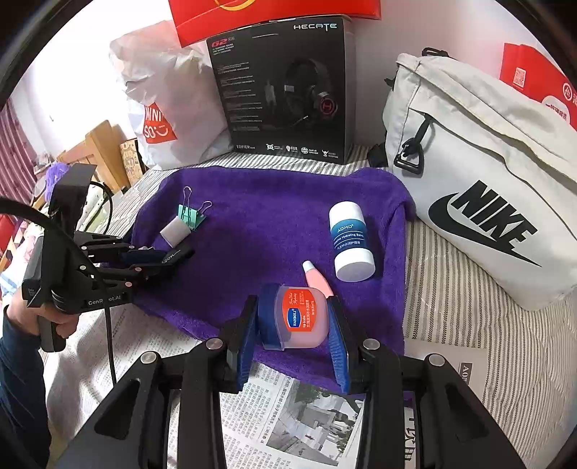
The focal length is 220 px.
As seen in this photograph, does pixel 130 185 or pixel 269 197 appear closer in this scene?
pixel 269 197

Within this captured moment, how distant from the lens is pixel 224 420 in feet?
0.45

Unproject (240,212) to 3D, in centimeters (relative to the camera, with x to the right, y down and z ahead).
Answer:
(-6.8, -4.2, 27.9)

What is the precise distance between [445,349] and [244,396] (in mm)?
181

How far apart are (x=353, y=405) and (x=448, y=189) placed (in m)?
0.22

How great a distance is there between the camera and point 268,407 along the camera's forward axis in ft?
0.48

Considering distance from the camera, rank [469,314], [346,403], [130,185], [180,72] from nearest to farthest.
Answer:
[346,403] < [469,314] < [180,72] < [130,185]

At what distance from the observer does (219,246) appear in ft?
0.81

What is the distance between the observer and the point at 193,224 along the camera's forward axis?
0.871ft

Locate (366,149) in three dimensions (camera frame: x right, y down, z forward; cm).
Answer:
(13.5, -17.7, 36.5)

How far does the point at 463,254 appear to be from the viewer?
21.0cm

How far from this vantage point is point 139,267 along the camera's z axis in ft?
0.62

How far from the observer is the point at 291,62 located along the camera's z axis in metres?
0.22

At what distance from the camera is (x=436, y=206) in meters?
0.20

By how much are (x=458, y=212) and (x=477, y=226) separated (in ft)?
0.08

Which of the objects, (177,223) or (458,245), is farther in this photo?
(177,223)

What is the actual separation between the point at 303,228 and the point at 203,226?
13.0 centimetres

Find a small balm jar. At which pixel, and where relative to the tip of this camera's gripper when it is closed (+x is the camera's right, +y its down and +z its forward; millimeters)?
(301, 318), offset (3, -1, -25)
